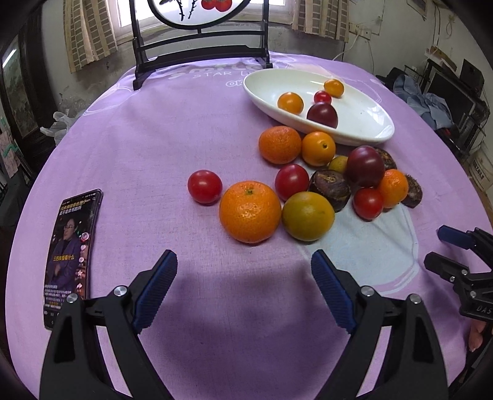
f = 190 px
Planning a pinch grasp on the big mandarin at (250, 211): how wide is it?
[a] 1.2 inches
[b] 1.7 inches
b
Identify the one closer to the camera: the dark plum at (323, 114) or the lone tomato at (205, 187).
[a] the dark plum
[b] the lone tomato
b
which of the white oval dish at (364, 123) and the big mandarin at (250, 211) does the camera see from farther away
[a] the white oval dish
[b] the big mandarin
a
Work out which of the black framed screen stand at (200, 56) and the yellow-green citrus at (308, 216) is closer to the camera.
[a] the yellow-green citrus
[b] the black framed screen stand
a
